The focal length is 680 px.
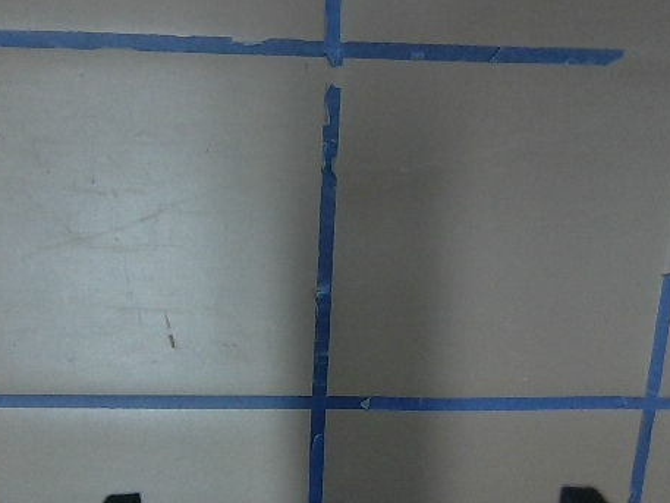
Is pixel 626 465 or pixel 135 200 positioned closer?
pixel 135 200

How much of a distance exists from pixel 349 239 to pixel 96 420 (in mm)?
217

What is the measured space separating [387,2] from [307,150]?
10.3cm

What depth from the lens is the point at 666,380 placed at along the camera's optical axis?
503mm

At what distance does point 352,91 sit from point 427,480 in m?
0.285

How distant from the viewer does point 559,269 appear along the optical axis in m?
0.474

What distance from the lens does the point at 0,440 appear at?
1.512ft

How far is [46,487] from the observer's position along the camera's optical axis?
473mm

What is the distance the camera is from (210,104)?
0.423 metres

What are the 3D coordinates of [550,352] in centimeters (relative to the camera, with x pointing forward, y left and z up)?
(48.8, -15.2, -7.2)

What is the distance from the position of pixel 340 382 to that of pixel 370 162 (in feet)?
0.508

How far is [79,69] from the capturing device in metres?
0.410

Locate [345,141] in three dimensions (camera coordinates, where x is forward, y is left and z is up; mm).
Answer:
(438, -6, 71)

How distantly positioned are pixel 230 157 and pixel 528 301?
0.226 m

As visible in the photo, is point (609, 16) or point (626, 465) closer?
point (609, 16)

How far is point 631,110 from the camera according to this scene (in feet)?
1.487

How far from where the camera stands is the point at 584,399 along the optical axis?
500 mm

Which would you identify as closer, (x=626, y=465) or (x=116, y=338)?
(x=116, y=338)

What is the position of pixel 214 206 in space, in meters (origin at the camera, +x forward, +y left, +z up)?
(0.438, 0.078, 0.030)

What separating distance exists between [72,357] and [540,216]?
33.0cm

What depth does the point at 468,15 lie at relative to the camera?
1.403ft
